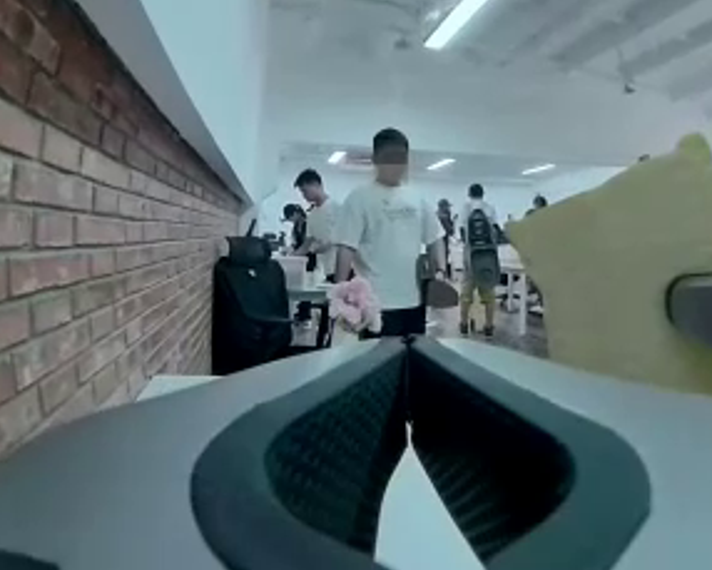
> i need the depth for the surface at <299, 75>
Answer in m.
3.250m
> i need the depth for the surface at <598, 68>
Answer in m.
3.497m
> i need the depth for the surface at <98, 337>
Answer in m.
0.665m
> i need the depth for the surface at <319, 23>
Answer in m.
2.790m
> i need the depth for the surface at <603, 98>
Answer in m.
3.828m
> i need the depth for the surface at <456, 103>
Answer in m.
3.659m
